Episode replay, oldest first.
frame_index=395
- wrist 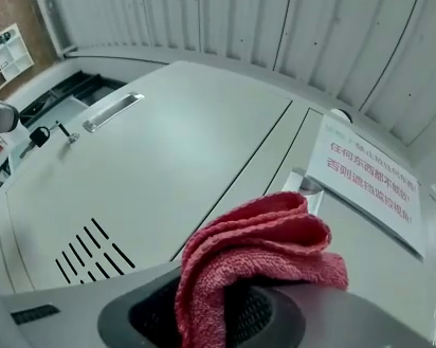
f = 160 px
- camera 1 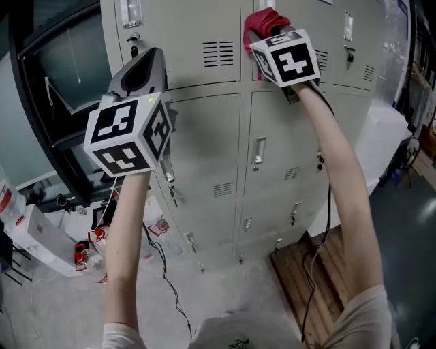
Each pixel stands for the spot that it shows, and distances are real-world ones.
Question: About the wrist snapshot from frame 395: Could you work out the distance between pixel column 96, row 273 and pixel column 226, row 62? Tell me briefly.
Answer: 156.0 cm or so.

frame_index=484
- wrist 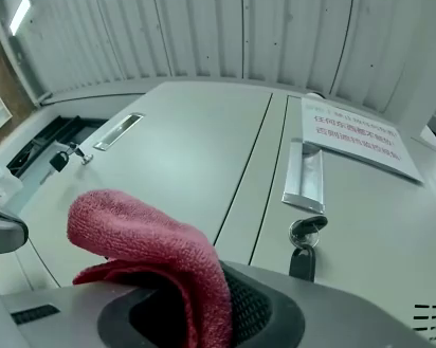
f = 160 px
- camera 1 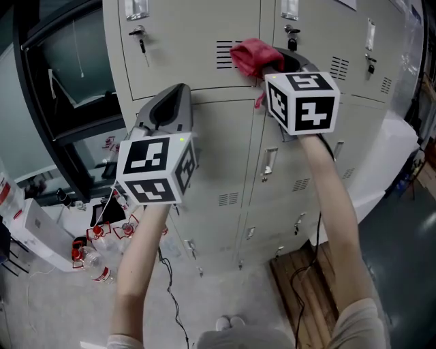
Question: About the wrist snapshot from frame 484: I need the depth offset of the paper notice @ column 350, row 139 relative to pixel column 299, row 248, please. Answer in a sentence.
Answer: I'd say 9.4 cm.

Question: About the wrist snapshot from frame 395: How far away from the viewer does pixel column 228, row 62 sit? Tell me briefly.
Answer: 122.6 cm.

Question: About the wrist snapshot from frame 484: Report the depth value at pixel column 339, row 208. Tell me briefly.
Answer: 13.7 cm from the camera.

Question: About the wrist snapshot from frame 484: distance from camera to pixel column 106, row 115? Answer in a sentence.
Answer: That's 187.1 cm.

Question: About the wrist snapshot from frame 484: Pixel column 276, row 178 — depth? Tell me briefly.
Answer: 16.5 cm, roughly.

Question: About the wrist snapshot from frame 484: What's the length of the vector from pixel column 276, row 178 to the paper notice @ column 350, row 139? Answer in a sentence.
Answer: They're about 15.8 cm apart.

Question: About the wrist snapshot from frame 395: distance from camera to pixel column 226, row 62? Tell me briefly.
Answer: Estimated at 123.8 cm.

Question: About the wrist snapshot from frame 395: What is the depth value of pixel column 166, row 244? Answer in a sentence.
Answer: Its depth is about 11.8 cm.

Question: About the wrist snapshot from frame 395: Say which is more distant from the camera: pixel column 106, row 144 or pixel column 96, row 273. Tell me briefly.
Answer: Pixel column 106, row 144, I'd say.

